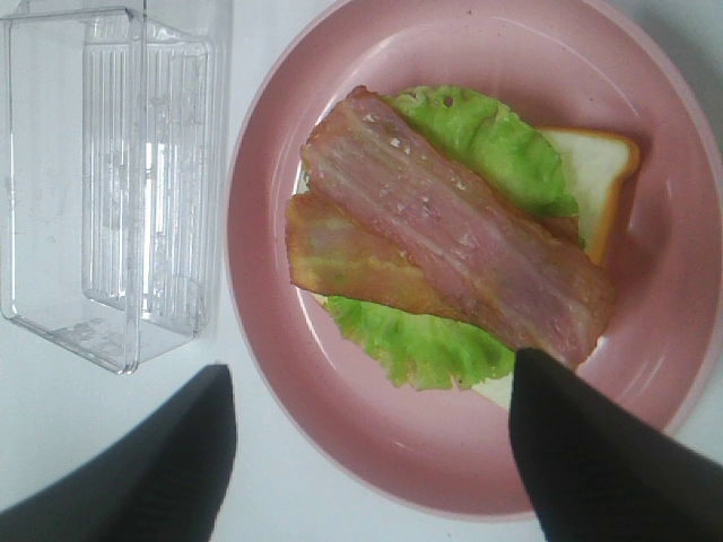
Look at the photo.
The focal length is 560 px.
Operator: Say whether the spot at pixel [434, 120] is located less than 4 inches from the camera that shot this. (yes/no)
Robot: No
Operator: What distance is the spot at pixel [484, 430] from the camera at (inches)?
Robot: About 9.2 inches from the camera.
Operator: Which would the camera see as farther away: the spot at pixel [43, 424] or the spot at pixel [63, 150]?
Robot: My answer is the spot at pixel [43, 424].
Operator: the depth at the spot at pixel [90, 166] (inches)?
Robot: 14.9 inches from the camera.
Operator: Please determine how far apart the spot at pixel [434, 120] and the spot at pixel [63, 150] are. (in inches)
Robot: approx 11.6 inches
Operator: depth from camera for the spot at pixel [132, 472]
(in inches)
Robot: About 3.1 inches from the camera.
Operator: What's the distance to the spot at pixel [671, 451] from the camera position (inches)?
Robot: Roughly 3.1 inches.
